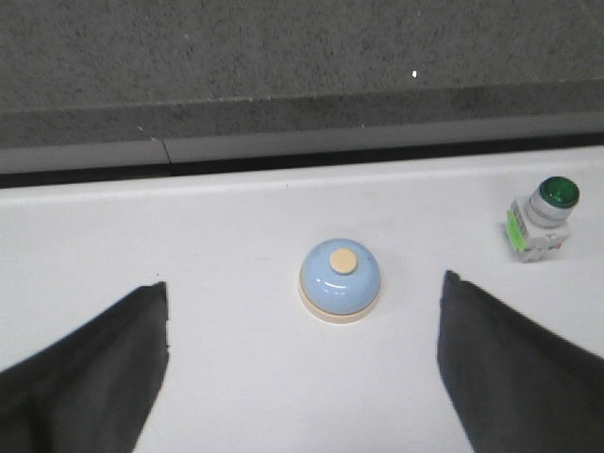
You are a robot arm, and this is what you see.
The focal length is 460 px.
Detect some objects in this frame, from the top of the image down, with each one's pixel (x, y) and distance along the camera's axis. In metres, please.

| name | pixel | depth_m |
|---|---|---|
| green push button switch | [559, 192] | 0.318 |
| blue round button | [340, 279] | 0.332 |

